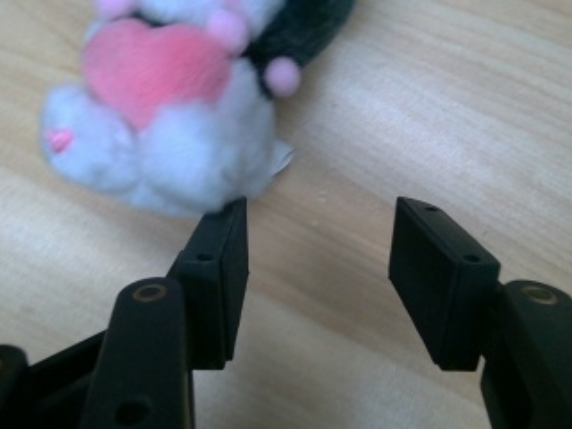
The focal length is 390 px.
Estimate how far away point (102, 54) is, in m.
0.084
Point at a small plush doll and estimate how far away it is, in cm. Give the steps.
Position in the image: (159, 136)
Edge pixels: (45, 108), (272, 108)
Apparent size = 272 - 45 = 227 px
Real size ~ 5.3 cm
Distance from the camera = focal length * real size / apparent size = 390 * 5.3 / 227 = 9.1 cm
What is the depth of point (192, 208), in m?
0.082
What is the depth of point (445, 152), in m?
0.134
